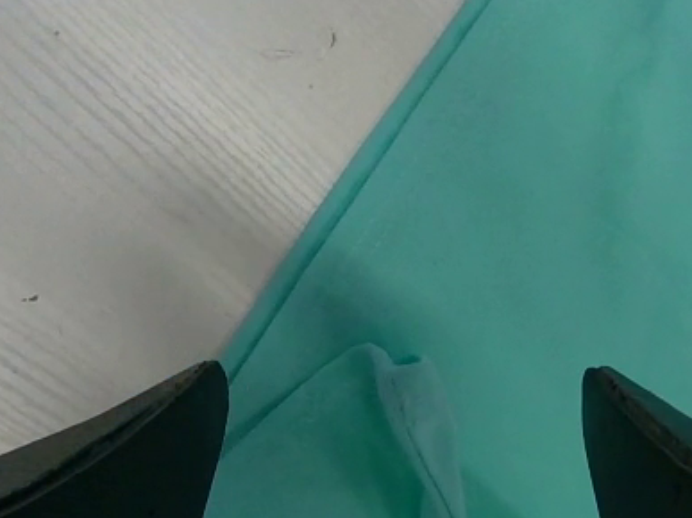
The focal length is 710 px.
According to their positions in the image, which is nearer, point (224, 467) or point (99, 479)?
point (99, 479)

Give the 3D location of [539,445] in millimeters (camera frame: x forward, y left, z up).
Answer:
(234, -67, -64)

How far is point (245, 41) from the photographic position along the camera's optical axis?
207 millimetres

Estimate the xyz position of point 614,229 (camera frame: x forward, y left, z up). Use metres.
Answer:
(0.237, -0.094, 0.010)

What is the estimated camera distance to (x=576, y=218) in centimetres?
23.4

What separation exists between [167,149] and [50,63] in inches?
1.39

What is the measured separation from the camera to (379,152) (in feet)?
0.712

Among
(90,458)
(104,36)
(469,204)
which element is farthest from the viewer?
(469,204)

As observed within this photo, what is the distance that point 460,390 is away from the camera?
227 millimetres

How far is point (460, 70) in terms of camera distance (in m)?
0.221

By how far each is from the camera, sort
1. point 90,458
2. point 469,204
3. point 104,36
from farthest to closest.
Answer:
point 469,204
point 104,36
point 90,458

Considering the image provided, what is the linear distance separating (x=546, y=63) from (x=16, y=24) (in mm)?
154

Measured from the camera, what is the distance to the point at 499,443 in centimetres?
23.0

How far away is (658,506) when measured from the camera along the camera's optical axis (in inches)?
3.68

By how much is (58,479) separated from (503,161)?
0.173m

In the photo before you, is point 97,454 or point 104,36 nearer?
point 97,454

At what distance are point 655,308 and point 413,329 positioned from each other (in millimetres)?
92

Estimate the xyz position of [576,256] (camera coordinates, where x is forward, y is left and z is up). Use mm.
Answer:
(234, -79, 1)

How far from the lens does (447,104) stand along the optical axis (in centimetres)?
22.1

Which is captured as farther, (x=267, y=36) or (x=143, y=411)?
(x=267, y=36)

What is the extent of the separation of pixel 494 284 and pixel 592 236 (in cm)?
4.0

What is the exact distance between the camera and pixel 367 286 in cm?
21.8

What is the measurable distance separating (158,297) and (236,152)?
0.047 meters
